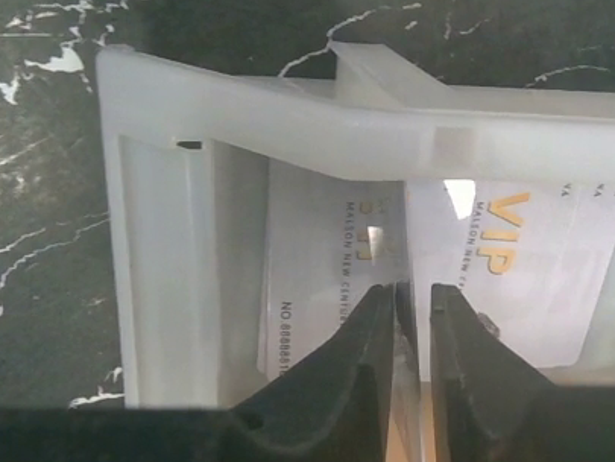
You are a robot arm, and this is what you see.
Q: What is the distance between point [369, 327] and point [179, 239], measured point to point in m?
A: 0.045
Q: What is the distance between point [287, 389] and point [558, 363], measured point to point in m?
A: 0.156
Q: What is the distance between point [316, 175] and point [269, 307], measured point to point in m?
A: 0.041
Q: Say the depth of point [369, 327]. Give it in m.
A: 0.114
